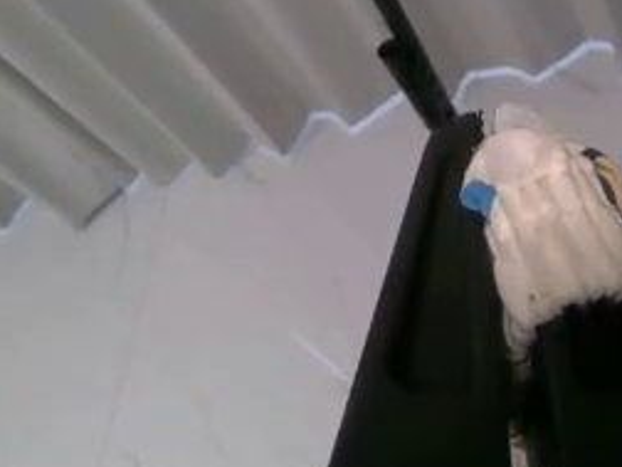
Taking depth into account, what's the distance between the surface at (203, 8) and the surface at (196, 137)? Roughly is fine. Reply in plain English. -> That's roughly 1 foot.
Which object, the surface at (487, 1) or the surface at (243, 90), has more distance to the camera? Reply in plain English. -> The surface at (243, 90) lies farther out.
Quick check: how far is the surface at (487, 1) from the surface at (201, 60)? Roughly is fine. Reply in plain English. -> Around 2 feet, point to point.
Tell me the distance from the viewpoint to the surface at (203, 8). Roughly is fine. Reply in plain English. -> Roughly 5 feet from the viewpoint.
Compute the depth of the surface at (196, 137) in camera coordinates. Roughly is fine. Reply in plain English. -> Depth: 6 feet.
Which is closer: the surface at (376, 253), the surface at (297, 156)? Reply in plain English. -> Pretty sure it's the surface at (376, 253).
